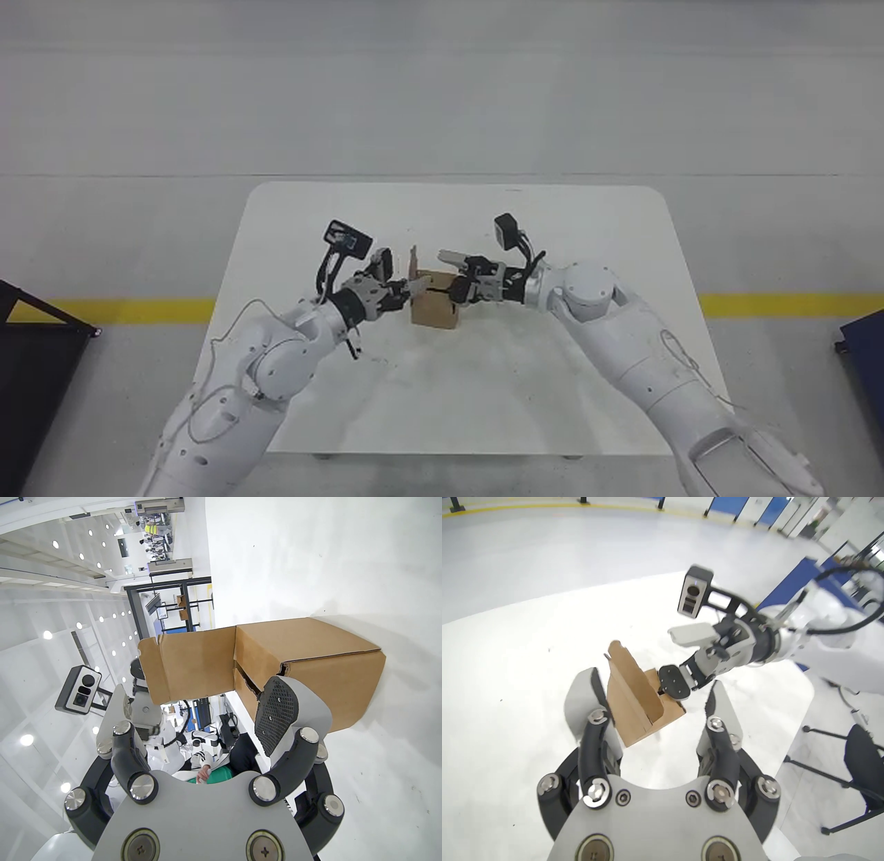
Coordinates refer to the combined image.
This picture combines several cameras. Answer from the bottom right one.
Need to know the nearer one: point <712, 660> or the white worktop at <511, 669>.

point <712, 660>

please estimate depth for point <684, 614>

25.9 centimetres

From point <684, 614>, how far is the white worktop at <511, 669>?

29.6 centimetres

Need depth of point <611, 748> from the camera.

8.6 centimetres

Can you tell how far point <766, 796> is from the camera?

6.9 centimetres

